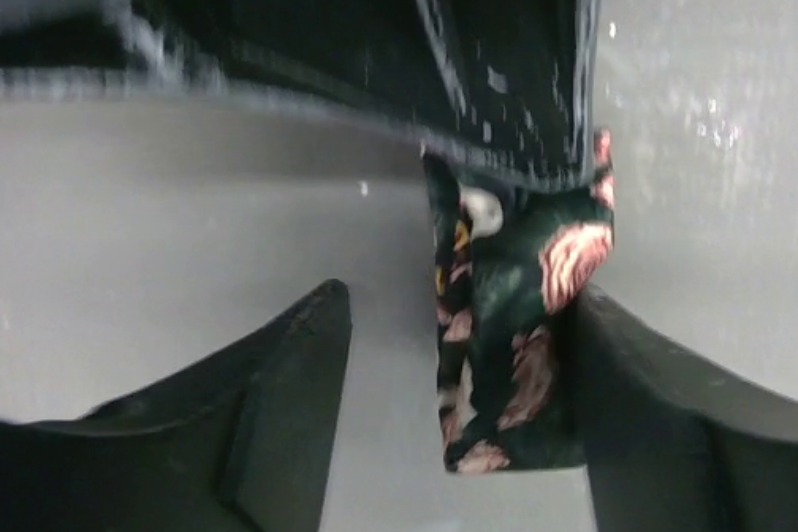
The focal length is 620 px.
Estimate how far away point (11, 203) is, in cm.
17.3
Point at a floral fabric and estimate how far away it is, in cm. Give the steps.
Location: (518, 252)
Opposite edges: (519, 189), (537, 469)
Size in the image = √((537 − 519)² + (469 − 189)²) = 281 px
Real size ≈ 6.1 cm
Depth = focal length × real size / size in the image = 620 × 6.1 / 281 = 13.5 cm
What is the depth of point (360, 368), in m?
0.172
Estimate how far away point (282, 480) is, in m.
0.095
